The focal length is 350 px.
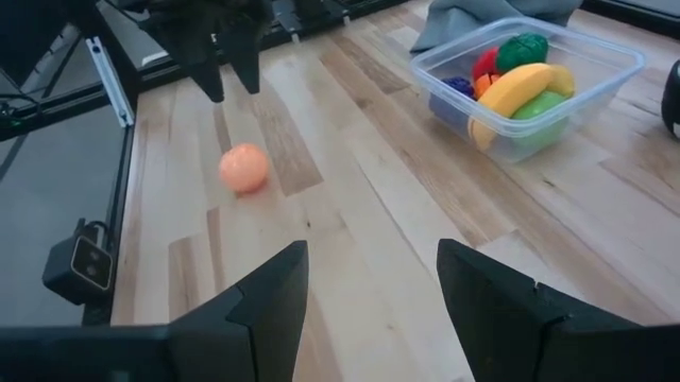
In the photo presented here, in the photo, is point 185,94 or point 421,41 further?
point 185,94

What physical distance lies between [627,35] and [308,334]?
563mm

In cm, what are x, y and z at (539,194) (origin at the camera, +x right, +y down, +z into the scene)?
(18.3, 0.2, 31.7)

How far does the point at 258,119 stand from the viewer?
49.6 cm

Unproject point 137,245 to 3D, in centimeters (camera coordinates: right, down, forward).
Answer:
(-21.8, 5.6, 36.7)

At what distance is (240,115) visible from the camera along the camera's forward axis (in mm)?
513

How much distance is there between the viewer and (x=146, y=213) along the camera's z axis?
399 millimetres

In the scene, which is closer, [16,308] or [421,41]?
[16,308]

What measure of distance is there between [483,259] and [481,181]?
27.5cm

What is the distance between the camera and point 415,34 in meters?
0.587

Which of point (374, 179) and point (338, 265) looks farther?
point (374, 179)

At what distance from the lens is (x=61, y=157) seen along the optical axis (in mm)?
534

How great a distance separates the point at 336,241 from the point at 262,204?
0.101 meters

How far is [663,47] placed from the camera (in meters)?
0.433

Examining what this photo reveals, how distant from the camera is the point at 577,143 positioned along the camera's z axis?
35.1 cm

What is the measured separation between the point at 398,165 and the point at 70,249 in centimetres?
32.2

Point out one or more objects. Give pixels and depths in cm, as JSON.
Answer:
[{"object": "banana", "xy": [523, 89], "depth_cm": 32.4}]

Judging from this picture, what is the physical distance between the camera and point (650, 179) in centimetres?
30.6
